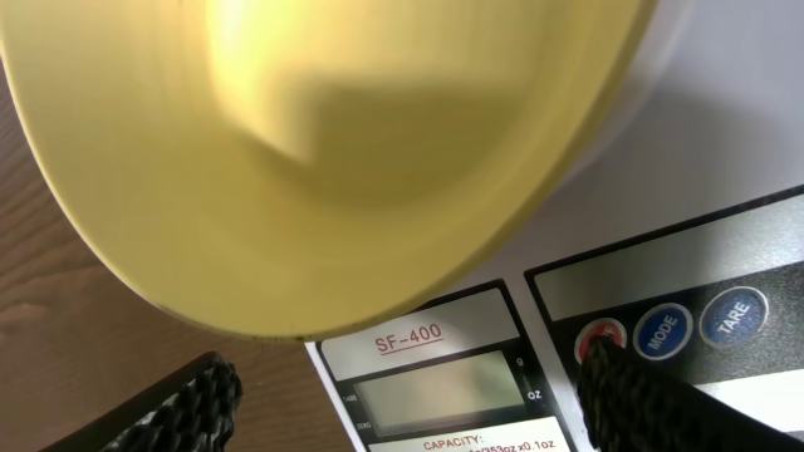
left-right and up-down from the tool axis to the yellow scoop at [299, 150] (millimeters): 28 left / 42 up
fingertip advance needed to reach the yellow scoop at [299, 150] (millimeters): 38
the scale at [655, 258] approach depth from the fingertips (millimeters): 13
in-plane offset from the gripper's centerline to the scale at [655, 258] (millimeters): 60 right / 23 up
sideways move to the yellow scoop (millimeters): 28 left
